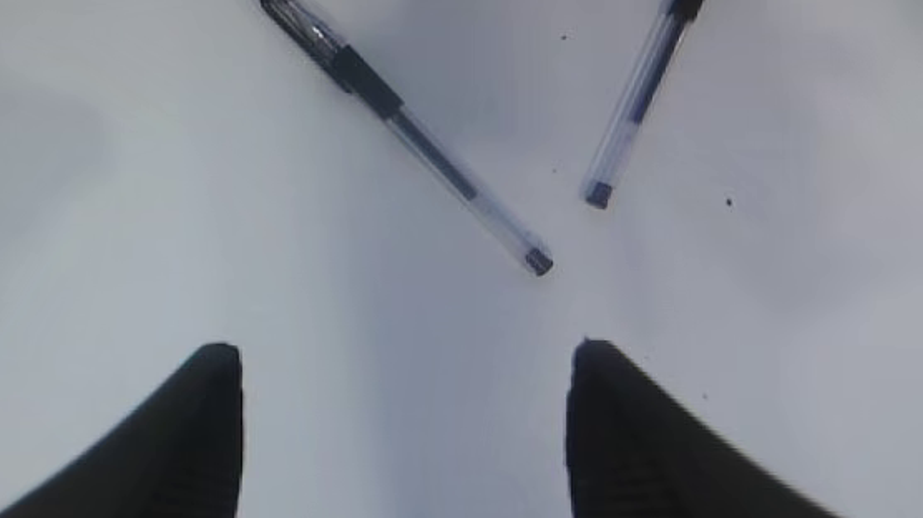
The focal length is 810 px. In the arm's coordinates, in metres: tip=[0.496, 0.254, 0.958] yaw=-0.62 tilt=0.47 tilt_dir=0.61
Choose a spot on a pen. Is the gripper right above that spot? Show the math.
Pen: at (283, 4)
Spot straight below the gripper: (315, 308)
Error right in the picture ≈ -0.014 m
Error up in the picture ≈ 0.111 m
Picture right, in the arm's axes = (cos(yaw), sin(yaw)) = (cos(-0.62), sin(-0.62)) = (0.814, -0.581)
Picture up, in the arm's axes = (-sin(yaw), cos(yaw)) = (0.581, 0.814)
Move = error right × picture right + error up × picture up = -0.014 × (0.814, -0.581) + 0.111 × (0.581, 0.814) = (0.053, 0.098) m
New position = tip + move = (0.496, 0.254) + (0.053, 0.098) = (0.549, 0.352) m
Length of the move = √(0.053² + 0.098²) = 0.111 m
Lined up (within 0.02 m)? 0.111 ≥ 0.02, so no
